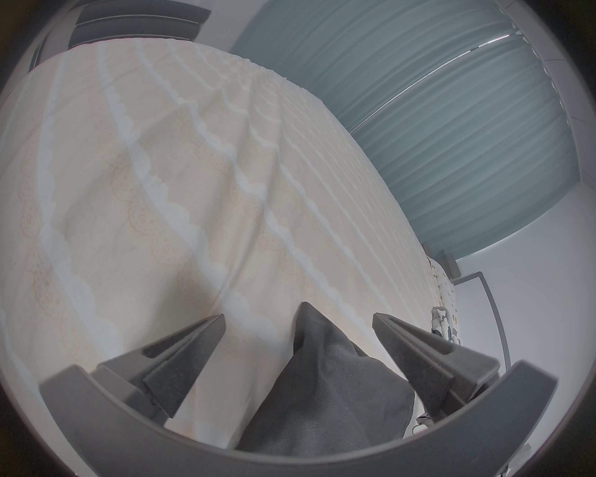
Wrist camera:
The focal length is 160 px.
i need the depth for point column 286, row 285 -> 131 millimetres.
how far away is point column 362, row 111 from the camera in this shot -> 1036 millimetres.
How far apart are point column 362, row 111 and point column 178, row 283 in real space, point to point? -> 1546 millimetres.
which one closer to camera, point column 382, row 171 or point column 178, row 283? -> Point column 178, row 283.
